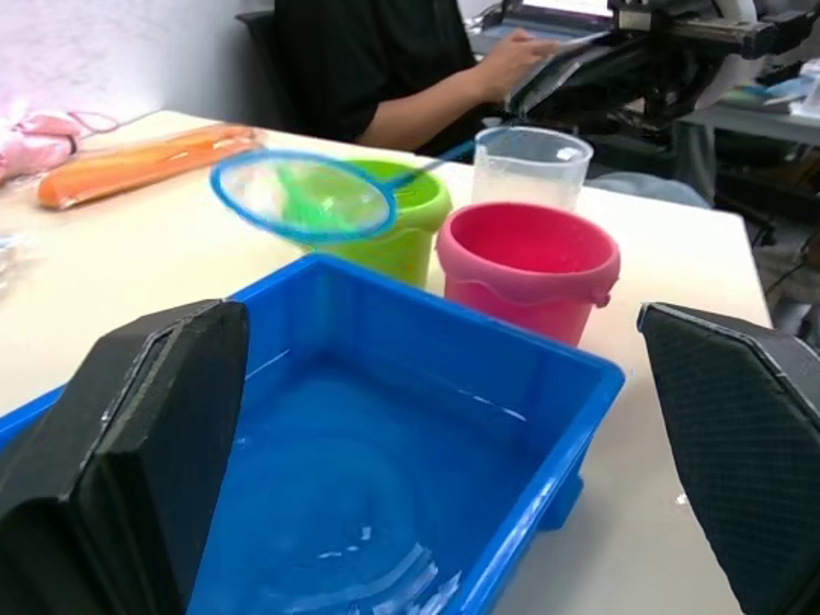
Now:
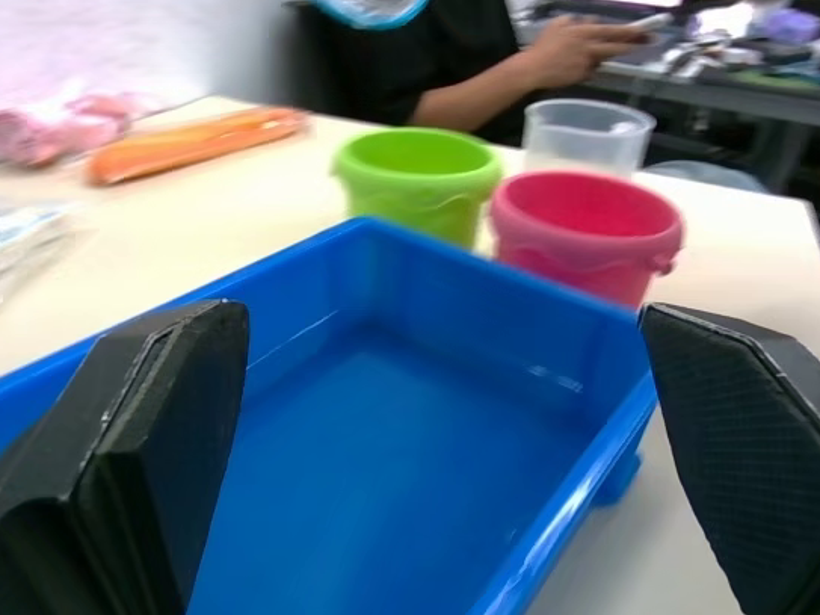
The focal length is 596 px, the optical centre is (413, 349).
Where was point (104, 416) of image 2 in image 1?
on the gripper
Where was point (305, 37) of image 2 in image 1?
[257, 50]
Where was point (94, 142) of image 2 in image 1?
[42, 165]
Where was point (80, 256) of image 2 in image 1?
[33, 288]
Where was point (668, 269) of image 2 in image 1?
[605, 302]
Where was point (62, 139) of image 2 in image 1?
[9, 163]
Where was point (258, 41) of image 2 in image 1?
[210, 55]
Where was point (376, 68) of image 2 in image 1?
[330, 82]
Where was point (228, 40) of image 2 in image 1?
[179, 55]
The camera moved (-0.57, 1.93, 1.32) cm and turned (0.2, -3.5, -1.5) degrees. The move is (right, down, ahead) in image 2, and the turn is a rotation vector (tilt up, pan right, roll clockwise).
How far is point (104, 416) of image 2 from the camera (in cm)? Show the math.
Match in image 1: it moves with the camera, so can't triangulate
Depth by eye ≈ 6.0 cm
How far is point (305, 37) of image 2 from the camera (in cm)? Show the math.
Match in image 1: (257, 50)
Lens distortion: small
Without the rotation = (257, 50) rotated by (-0.2, 3.5, 1.5) degrees = (303, 53)
Disparity in y = 53 - 37 = 16 px
Pixels from centre = 53 - 349 = -296 px
Depth = (focal length * move down - pixels from centre * move ahead) / disparity = (596 * 1.93 - (-296) * 1.32) / 16 = (1150.28 - (-390.72)) / 16 = 1541 / 16 = 96.3 cm
